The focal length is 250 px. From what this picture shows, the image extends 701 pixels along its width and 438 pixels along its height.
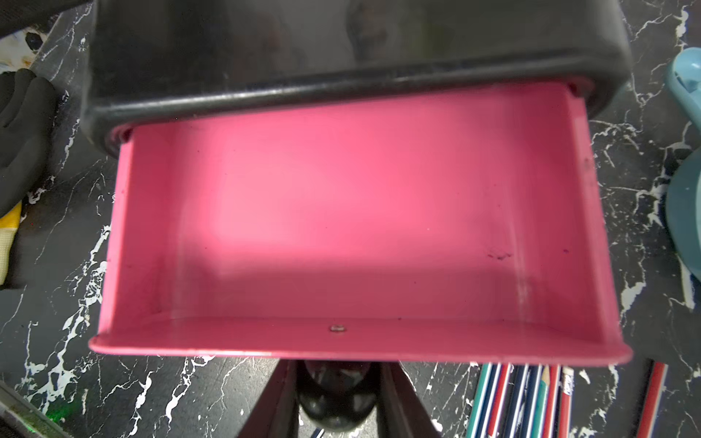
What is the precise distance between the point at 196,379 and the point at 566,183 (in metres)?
0.315

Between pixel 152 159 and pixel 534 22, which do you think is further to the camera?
pixel 152 159

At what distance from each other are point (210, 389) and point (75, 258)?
0.208 metres

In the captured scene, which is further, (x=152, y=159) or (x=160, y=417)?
(x=160, y=417)

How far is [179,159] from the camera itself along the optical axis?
11.6cm

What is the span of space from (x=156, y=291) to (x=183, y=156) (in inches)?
2.29

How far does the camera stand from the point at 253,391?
237mm

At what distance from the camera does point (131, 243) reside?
0.097 meters

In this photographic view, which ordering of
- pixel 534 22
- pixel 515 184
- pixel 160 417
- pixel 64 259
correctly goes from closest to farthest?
1. pixel 534 22
2. pixel 515 184
3. pixel 160 417
4. pixel 64 259

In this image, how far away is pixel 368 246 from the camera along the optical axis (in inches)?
4.18

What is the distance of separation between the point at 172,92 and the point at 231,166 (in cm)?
4.0

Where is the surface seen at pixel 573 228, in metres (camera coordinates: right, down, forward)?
(0.081, 0.002, 0.085)

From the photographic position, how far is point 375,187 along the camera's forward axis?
10.8 centimetres

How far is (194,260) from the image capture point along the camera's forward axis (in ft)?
0.366

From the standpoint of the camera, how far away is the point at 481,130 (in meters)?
0.106

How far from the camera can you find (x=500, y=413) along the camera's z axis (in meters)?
0.211

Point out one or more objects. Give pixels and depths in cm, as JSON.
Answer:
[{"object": "pink drawer", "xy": [341, 212], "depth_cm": 10.8}, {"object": "round black knob", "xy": [338, 398], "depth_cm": 6.8}, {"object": "black chest", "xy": [341, 46], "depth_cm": 7.4}]

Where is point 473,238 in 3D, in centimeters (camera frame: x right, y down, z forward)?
(5.6, 0.6, 10.3)
